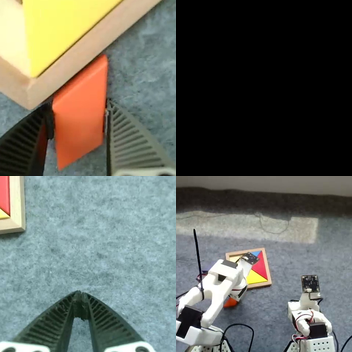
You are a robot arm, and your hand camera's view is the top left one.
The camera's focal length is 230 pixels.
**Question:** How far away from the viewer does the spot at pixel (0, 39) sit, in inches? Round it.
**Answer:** 4 in

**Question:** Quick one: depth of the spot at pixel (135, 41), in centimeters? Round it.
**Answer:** 10 cm

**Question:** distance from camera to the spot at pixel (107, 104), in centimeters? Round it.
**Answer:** 12 cm

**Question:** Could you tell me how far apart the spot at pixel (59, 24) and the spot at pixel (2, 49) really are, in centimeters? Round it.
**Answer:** 3 cm

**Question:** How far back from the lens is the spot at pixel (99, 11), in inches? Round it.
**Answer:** 3 in

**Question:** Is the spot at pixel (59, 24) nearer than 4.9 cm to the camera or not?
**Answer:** no

